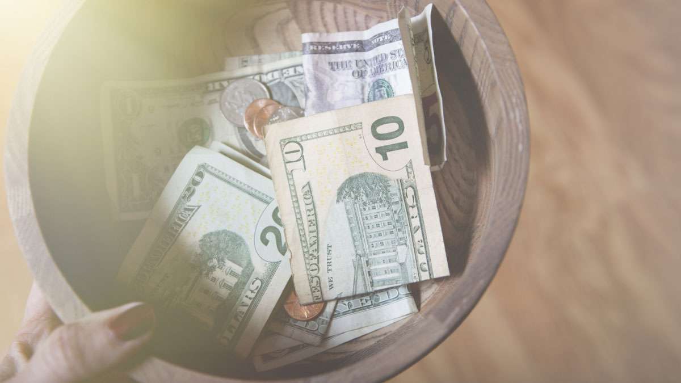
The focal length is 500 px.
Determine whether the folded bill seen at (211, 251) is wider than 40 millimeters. Yes
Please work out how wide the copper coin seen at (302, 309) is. Roughly 17 millimeters.
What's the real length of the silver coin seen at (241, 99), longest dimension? Around 26 millimeters, longest side.
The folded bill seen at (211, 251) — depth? 237 millimeters from the camera.
